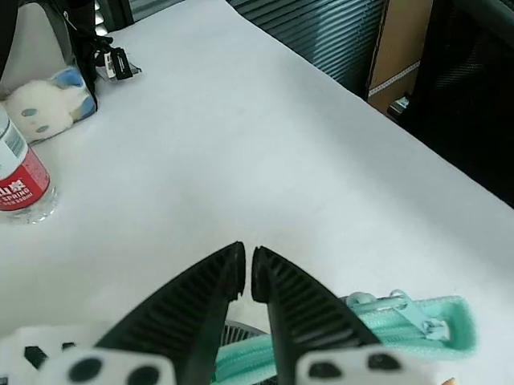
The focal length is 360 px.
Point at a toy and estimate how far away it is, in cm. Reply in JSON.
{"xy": [43, 100], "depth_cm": 42.3}
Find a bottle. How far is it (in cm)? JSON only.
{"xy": [19, 181], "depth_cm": 35.0}
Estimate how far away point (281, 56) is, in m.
0.560
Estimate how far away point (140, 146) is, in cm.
46.0
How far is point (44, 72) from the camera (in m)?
0.414
